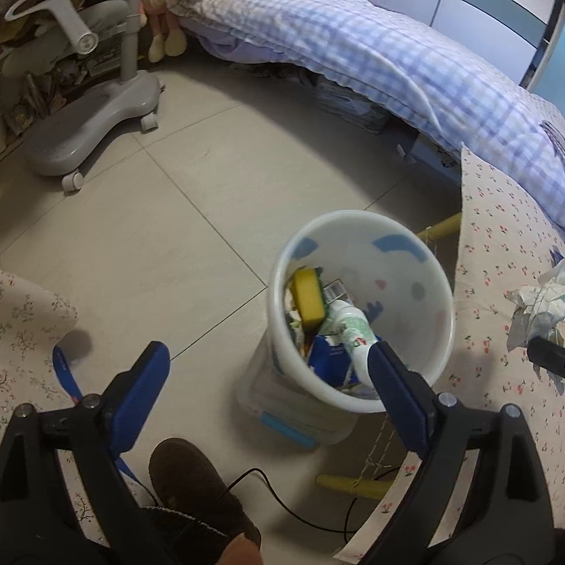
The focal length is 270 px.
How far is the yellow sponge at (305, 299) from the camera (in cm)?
29.9
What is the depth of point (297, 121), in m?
0.789
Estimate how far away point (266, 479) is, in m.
0.383
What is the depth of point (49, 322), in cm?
31.0
